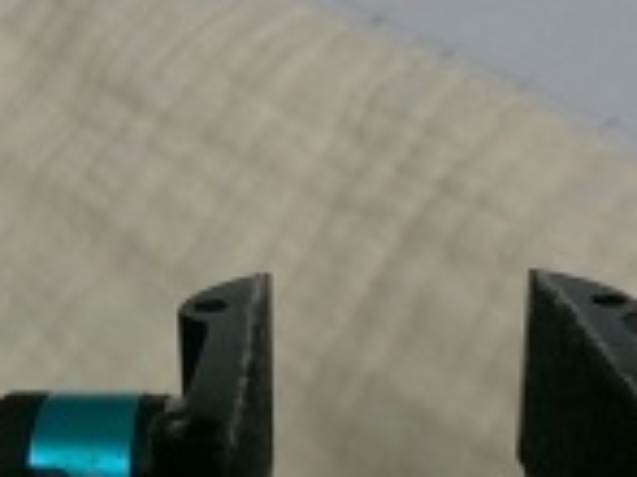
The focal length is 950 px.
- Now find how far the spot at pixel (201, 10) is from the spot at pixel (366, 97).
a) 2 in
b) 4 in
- a)
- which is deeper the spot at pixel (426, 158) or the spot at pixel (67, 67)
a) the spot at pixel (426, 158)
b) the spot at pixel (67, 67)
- b)
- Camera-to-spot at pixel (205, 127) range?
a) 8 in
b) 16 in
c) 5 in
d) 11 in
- a)
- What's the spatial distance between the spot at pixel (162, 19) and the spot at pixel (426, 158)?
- 3 in
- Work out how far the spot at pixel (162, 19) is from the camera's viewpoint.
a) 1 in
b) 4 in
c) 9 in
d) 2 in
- c)
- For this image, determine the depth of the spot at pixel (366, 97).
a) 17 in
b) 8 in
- b)
